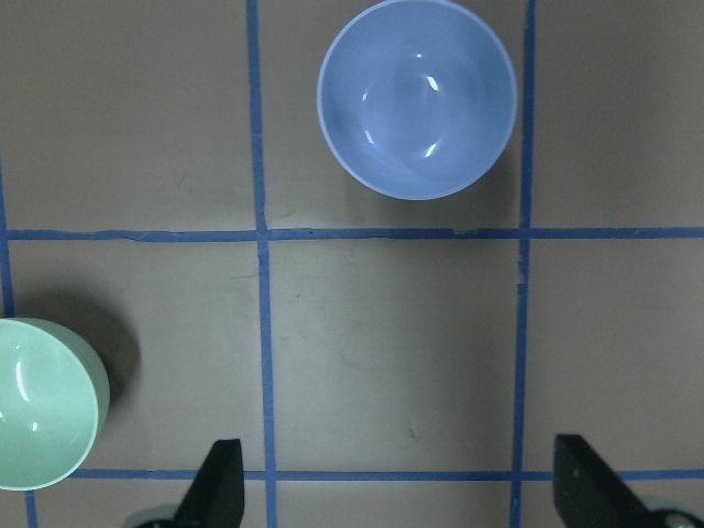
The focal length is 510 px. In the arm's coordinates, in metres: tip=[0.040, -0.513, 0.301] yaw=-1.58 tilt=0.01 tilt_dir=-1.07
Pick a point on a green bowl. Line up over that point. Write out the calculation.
Green bowl: at (55, 389)
Spot straight below the gripper: (368, 290)
Gap right in the picture ~ -0.302 m
Gap up in the picture ~ -0.090 m
Picture right, in the arm's axes = (cos(yaw), sin(yaw)) = (cos(-1.58), sin(-1.58)) = (-0.009, -1.000)
Picture up, in the arm's axes = (-sin(yaw), cos(yaw)) = (1.000, -0.009)
Move = gap right * picture right + gap up * picture up = -0.302 * (-0.009, -1.000) + (-0.090) * (1.000, -0.009) = (-0.087, 0.303) m
Target = tip + move = (0.040, -0.513) + (-0.087, 0.303) = (-0.047, -0.210) m
Length of the move = sqrt((-0.087)**2 + 0.303**2) = 0.315 m
Lined up before the move (within 0.02 m)? 0.315 >= 0.02, so no
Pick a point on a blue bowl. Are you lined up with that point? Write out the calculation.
Blue bowl: at (416, 81)
Spot straight below the gripper: (368, 290)
Gap right in the picture ~ 0.044 m
Gap up in the picture ~ 0.183 m
Picture right, in the arm's axes = (cos(yaw), sin(yaw)) = (cos(-1.58), sin(-1.58)) = (-0.009, -1.000)
Picture up, in the arm's axes = (-sin(yaw), cos(yaw)) = (1.000, -0.009)
Move = gap right * picture right + gap up * picture up = 0.044 * (-0.009, -1.000) + 0.183 * (1.000, -0.009) = (0.183, -0.046) m
Target = tip + move = (0.040, -0.513) + (0.183, -0.046) = (0.223, -0.559) m
Length of the move = sqrt(0.183**2 + (-0.046)**2) = 0.189 m
Lined up (within 0.02 m)? 0.189 >= 0.02, so no
